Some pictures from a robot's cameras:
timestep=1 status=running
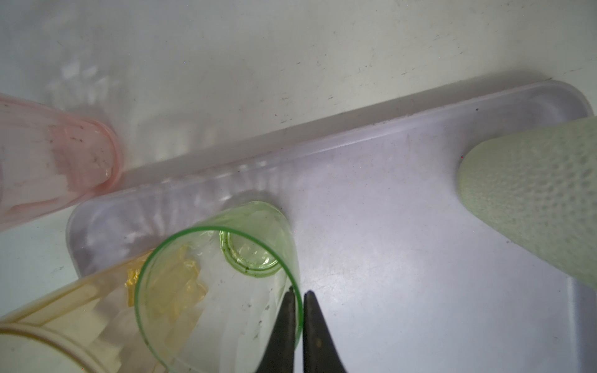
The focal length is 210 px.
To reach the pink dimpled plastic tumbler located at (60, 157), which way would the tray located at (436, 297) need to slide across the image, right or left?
Left
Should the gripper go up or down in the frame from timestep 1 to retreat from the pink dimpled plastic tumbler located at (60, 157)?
Down
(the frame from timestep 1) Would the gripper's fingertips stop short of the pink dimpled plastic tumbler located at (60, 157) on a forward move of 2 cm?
Yep
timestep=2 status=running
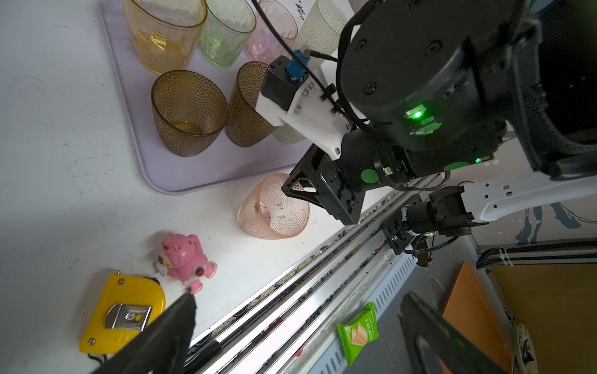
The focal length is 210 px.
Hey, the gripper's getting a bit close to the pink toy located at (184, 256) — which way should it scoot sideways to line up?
Left
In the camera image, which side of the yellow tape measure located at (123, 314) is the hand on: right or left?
Right
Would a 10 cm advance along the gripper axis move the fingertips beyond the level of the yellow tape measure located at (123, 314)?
Yep
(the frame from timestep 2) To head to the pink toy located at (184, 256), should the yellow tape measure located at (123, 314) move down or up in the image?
Up
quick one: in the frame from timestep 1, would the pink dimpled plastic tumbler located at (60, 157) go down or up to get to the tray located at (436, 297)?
Down
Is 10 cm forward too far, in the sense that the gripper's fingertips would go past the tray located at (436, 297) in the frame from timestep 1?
Yep
